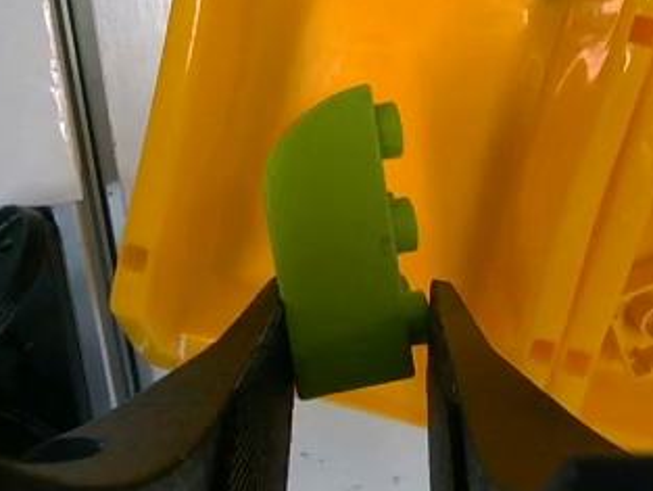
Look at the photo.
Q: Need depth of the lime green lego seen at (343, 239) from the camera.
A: 12.9 cm
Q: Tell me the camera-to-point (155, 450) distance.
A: 7.7 cm
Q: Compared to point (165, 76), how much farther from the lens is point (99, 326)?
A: 10.8 cm
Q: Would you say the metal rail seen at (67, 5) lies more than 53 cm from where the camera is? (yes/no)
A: no
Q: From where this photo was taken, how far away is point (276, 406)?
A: 11.5 cm
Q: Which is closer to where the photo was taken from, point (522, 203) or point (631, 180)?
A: point (631, 180)
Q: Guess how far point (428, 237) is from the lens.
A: 28.8 cm
